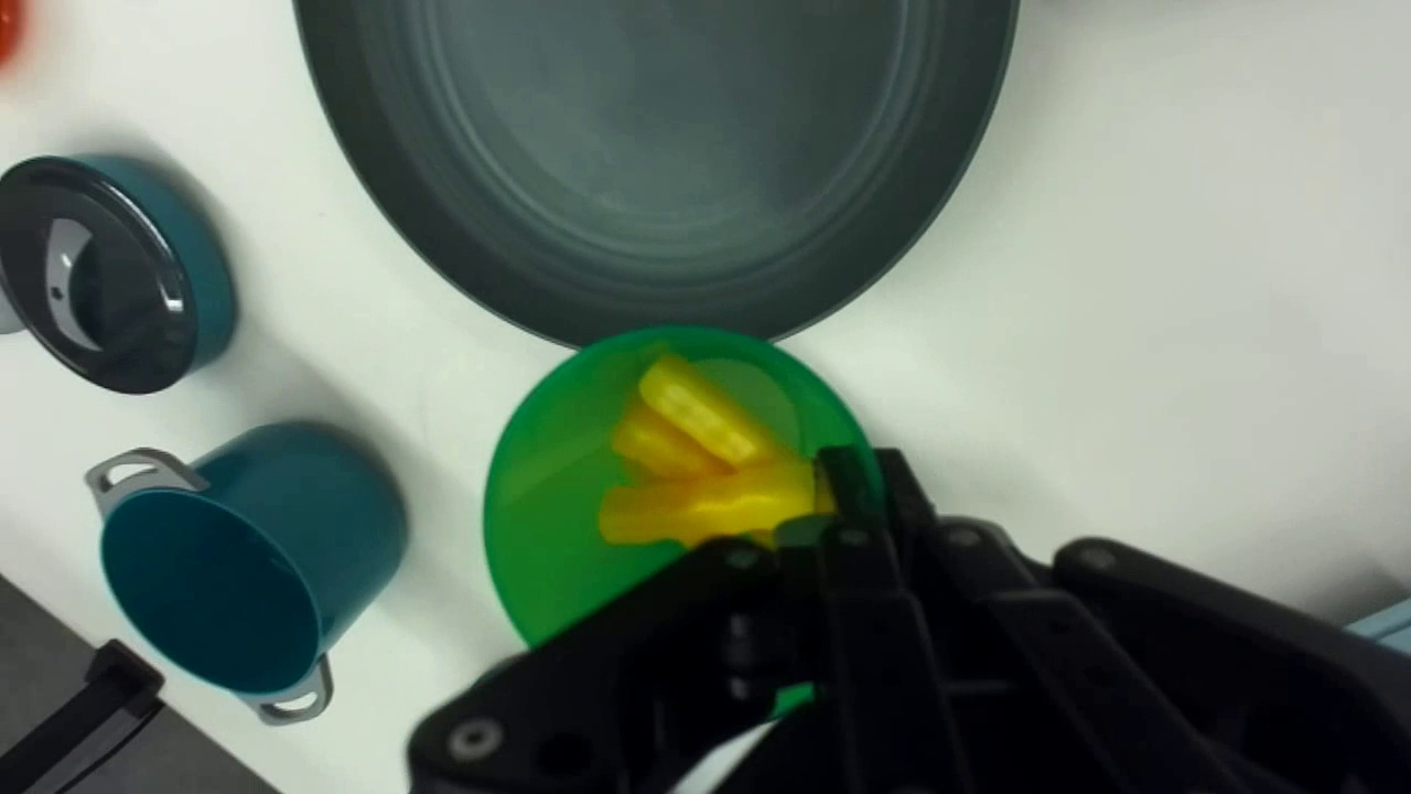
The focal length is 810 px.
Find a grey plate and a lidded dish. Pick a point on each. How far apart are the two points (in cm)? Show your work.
Grey plate: pixel (684, 133), depth ≈ 31.2 cm
Lidded dish: pixel (111, 266), depth ≈ 36.4 cm
Gap across the image ≈ 26.2 cm
Depth gap = 36.4 - 31.2 = 5.2 cm
Distance = sqrt(gap across the image^2 + depth gap^2) = sqrt(26.2^2 + 5.2^2) = 26.7 cm
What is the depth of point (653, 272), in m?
0.331
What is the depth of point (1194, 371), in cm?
30.9
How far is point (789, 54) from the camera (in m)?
0.293
